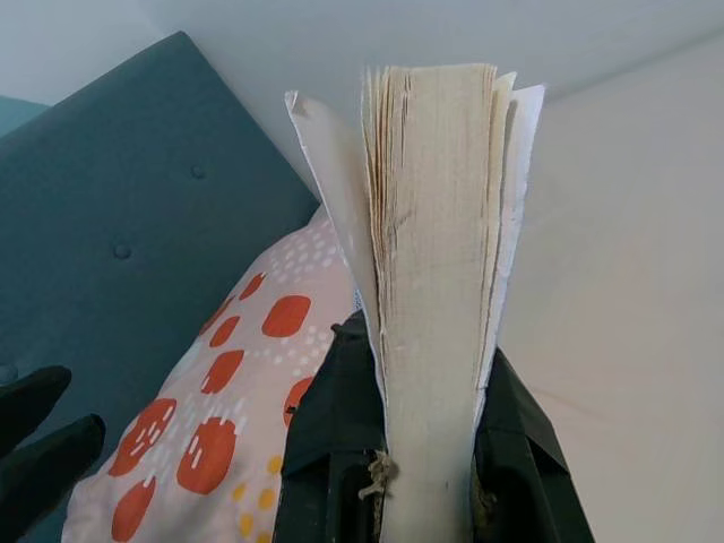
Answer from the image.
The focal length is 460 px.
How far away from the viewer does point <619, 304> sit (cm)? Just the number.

44.1

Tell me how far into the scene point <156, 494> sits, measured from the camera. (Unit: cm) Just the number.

43.4

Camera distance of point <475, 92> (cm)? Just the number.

7.9

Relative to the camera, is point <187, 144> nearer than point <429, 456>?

No.

